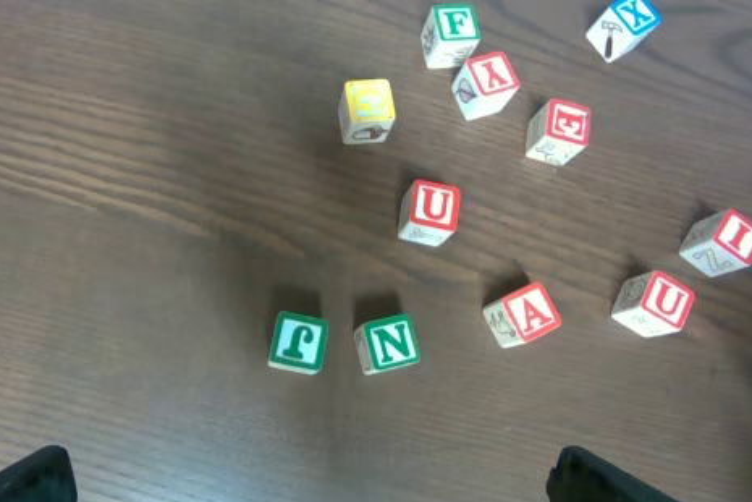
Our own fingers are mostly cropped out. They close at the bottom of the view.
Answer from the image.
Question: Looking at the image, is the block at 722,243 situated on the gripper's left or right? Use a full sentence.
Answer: To reach the block at 722,243, the hand has to go right.

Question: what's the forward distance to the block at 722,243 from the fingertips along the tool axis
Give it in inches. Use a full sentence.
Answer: Moving straight along its axis, the tool tip reaches the level of the block at 722,243 after 9.9 inches.

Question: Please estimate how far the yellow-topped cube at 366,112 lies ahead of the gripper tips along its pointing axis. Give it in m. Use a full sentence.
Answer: The yellow-topped cube at 366,112 lies ahead of the gripper tips, along the gripper axis, by 0.288 metres.

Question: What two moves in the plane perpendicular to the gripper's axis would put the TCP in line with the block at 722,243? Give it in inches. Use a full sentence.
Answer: To center the block at 722,243 on the tool axis, the gripper moves 10.8 inches right and 2.0 inches down.

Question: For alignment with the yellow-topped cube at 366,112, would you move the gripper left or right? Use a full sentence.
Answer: With respect to the fingers, the yellow-topped cube at 366,112 is located on the right.

